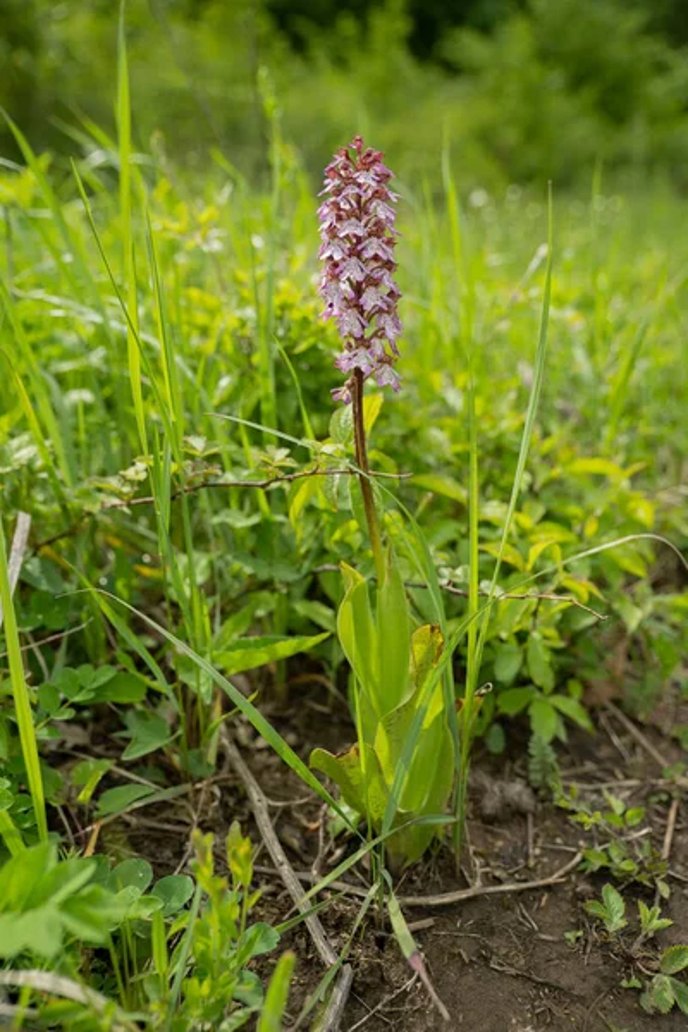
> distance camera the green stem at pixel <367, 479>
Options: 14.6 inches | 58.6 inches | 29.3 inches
29.3 inches
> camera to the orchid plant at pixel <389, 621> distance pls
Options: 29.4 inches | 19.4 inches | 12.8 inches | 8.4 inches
29.4 inches
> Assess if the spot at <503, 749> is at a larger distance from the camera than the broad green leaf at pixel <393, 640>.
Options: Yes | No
Yes
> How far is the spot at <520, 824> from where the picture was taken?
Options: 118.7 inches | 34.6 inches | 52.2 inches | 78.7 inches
34.6 inches
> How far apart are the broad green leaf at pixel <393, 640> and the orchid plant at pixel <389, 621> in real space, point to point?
0.5 inches
